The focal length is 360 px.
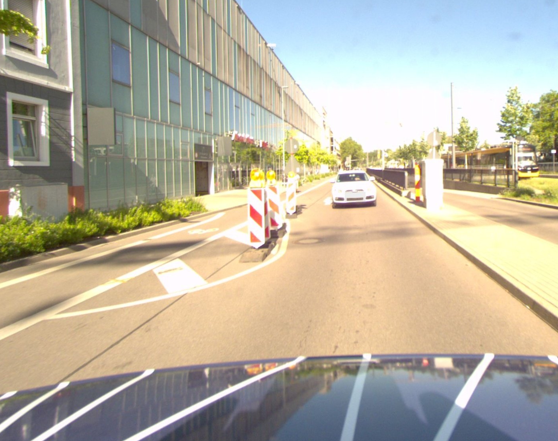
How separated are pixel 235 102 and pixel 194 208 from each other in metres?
19.3

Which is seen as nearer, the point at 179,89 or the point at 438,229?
the point at 438,229

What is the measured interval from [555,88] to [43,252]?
84651 mm

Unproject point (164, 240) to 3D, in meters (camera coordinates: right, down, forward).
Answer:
(-2.89, 0.47, 11.08)

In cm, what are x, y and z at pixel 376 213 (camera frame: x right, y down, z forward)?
(382, -25, 1352)

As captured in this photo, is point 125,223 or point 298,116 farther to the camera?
point 298,116

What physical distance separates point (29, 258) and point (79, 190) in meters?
8.31

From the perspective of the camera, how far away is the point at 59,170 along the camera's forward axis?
51.1ft

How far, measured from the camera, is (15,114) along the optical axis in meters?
14.7

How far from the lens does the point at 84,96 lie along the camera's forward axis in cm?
1673

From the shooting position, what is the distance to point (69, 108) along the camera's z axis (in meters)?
15.7

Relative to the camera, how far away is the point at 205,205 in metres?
21.2

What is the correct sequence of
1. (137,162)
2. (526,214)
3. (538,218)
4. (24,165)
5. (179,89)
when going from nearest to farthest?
(538,218), (526,214), (24,165), (137,162), (179,89)

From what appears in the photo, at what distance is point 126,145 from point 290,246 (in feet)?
45.3

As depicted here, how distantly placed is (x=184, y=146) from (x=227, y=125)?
26.2 feet

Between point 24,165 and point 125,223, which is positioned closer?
point 125,223

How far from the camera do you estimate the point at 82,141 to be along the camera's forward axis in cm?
1659

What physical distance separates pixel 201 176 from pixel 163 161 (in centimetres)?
775

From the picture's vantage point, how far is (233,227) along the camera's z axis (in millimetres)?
12788

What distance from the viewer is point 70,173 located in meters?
16.1

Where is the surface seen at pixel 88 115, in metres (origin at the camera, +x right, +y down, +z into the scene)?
(-7.27, -4.35, 16.43)

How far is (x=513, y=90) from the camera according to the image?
17.7m

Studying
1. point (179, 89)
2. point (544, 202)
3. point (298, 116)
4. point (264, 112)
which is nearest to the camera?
point (544, 202)
